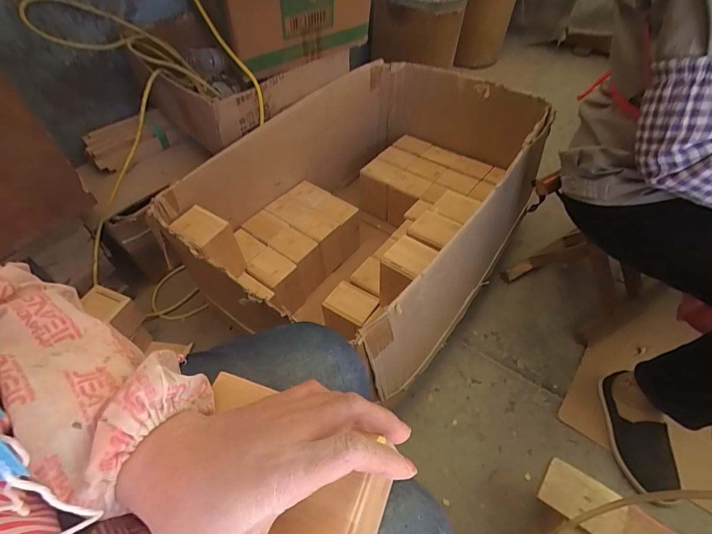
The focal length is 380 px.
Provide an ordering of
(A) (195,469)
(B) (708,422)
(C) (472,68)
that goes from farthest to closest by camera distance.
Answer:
(C) (472,68), (B) (708,422), (A) (195,469)

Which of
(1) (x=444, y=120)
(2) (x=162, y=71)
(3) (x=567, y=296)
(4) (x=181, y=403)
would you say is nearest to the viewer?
(4) (x=181, y=403)

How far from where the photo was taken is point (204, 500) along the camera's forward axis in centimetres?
19.8

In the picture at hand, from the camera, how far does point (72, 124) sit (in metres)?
0.935

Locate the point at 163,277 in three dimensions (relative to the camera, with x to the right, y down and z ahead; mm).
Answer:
(-524, 29, 1031)

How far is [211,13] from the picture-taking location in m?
0.839

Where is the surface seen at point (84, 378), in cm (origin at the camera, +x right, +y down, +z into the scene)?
(-16.4, 6.8, 22.9)

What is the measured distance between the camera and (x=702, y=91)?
44.1 centimetres

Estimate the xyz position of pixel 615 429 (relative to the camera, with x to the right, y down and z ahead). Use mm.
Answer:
(504, 315, 734)

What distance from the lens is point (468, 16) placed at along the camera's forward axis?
5.291ft

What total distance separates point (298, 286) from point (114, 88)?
2.243 ft

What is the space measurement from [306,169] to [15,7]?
0.687 metres

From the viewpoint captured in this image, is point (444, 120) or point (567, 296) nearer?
point (567, 296)

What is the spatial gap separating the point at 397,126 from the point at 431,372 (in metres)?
0.796

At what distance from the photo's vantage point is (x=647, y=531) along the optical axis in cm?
54.5

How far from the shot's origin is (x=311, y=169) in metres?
1.135

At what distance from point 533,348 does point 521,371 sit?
0.070m

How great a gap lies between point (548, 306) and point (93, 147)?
1219mm

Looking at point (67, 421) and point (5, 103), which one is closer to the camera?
point (67, 421)

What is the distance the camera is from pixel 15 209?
734mm

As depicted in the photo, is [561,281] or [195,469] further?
[561,281]

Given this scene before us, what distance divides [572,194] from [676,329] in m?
0.479

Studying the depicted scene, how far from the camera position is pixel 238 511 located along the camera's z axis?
193mm
